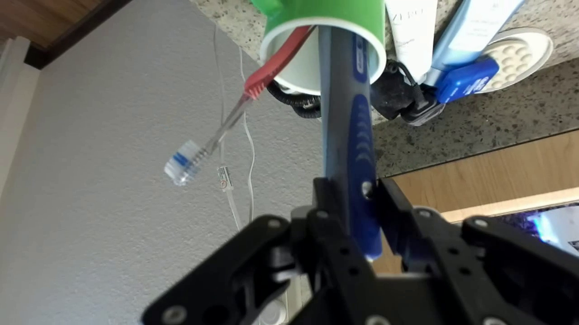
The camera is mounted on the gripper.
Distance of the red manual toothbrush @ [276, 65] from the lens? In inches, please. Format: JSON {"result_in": 7.1}
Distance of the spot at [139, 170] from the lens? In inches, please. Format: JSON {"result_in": 29.6}
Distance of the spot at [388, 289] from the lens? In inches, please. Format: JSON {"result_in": 3.4}
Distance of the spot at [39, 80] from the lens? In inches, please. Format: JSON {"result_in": 53.0}
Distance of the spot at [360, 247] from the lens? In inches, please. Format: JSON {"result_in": 5.8}
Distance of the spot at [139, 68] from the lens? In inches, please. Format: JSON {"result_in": 36.4}
